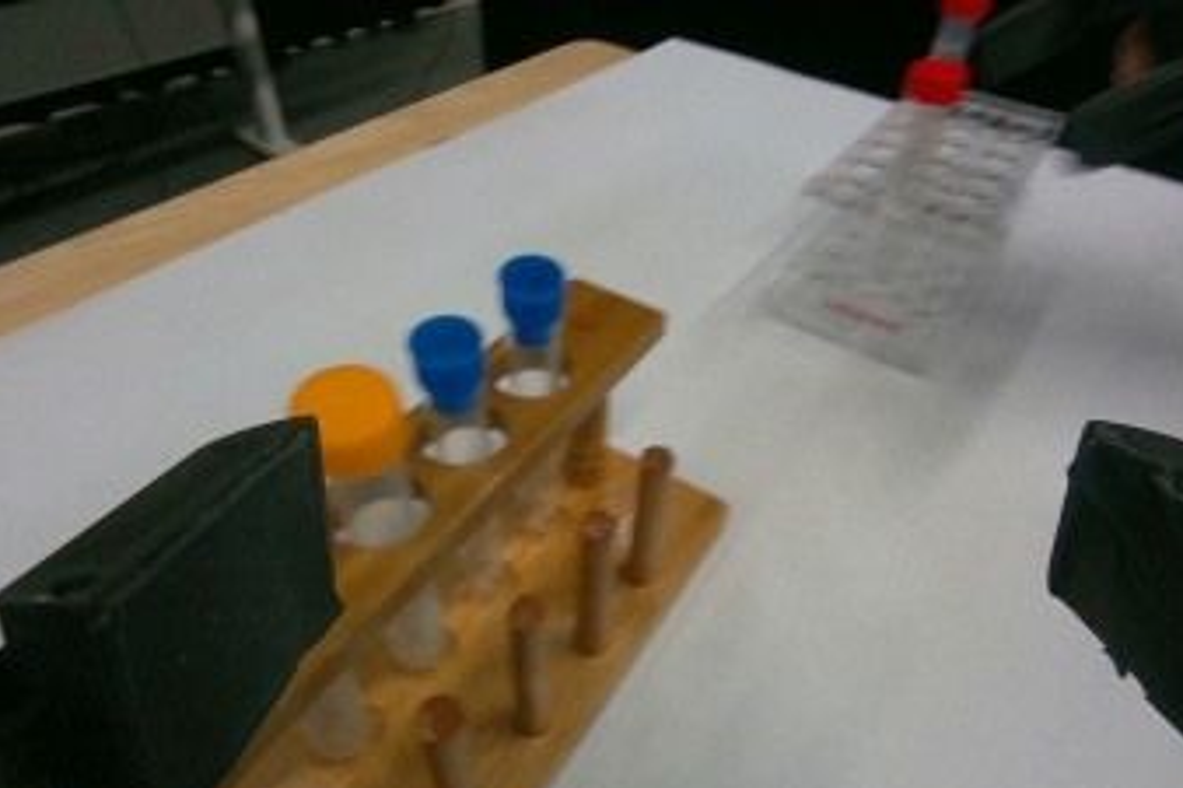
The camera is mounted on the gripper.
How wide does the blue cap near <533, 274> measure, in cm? 1.3
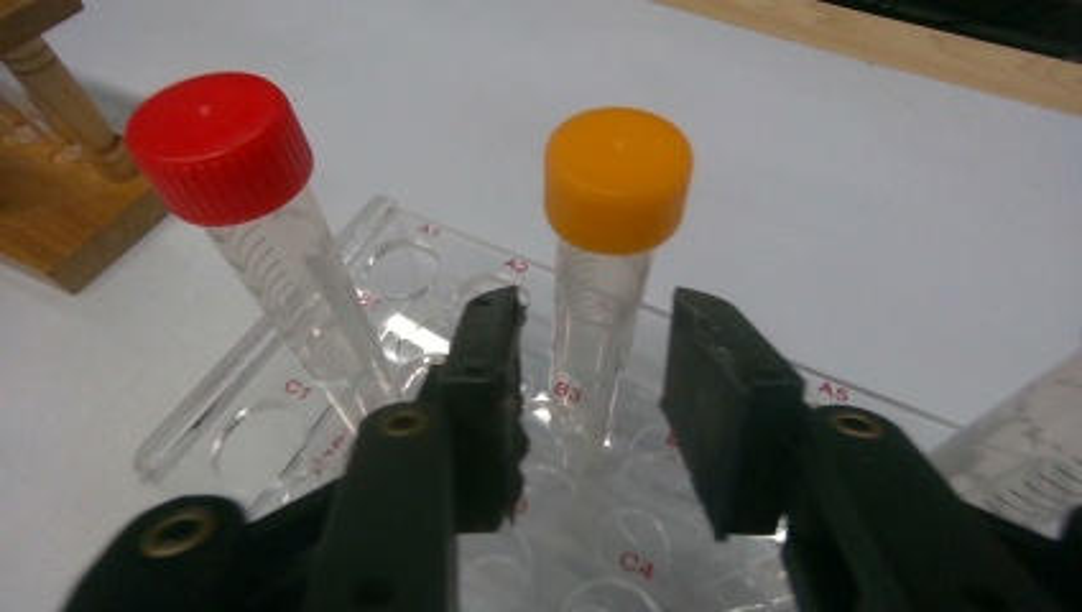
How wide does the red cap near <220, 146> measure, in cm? 1.9
